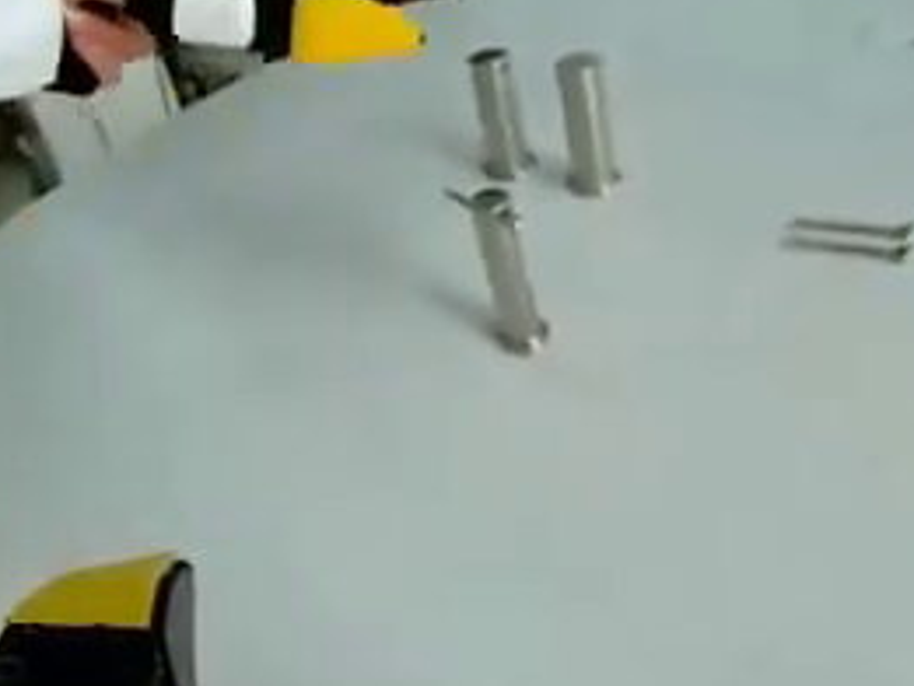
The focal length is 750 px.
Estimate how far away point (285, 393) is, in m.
0.271
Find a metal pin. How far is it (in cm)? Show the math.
Location: (597, 169)
Edges: (573, 54), (598, 195)
Apparent span = sqrt((598 - 573)^2 + (195 - 54)^2) = 143 px
Real span: about 6.8 cm
Distance = focal length * real span / apparent span = 750 * 6.8 / 143 = 35.7 cm
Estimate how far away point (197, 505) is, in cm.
22.8
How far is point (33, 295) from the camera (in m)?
0.366
